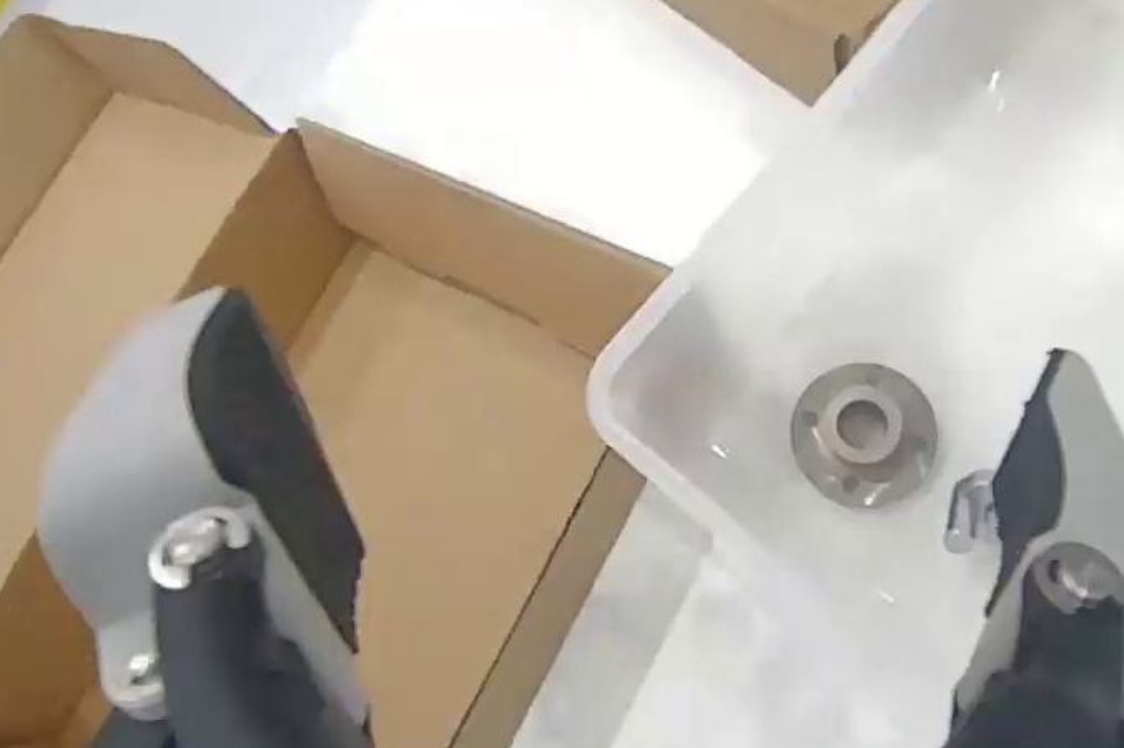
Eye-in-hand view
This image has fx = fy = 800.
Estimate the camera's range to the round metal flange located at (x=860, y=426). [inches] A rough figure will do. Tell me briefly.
Looks like 12 inches.
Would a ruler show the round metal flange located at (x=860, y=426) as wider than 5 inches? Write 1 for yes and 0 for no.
0
